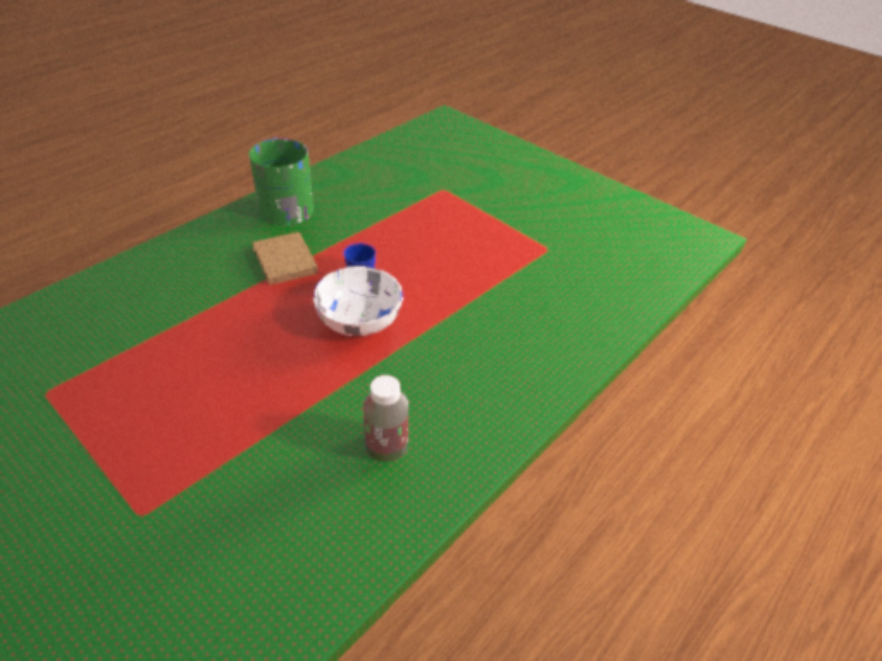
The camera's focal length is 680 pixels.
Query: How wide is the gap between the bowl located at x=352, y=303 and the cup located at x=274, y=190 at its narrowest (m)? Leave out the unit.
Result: 0.193
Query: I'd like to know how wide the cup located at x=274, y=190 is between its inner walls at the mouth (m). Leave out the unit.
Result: 0.086
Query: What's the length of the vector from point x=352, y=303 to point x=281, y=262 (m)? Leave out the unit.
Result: 0.135
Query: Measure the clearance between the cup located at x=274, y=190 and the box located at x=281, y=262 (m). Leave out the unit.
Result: 0.043
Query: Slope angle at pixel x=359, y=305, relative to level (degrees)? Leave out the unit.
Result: 2
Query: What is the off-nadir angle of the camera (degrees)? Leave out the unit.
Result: 46
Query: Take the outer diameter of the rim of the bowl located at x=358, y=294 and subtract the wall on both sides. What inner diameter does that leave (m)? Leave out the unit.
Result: 0.114
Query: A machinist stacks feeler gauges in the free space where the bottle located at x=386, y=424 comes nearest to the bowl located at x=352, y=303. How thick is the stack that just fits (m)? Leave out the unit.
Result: 0.135
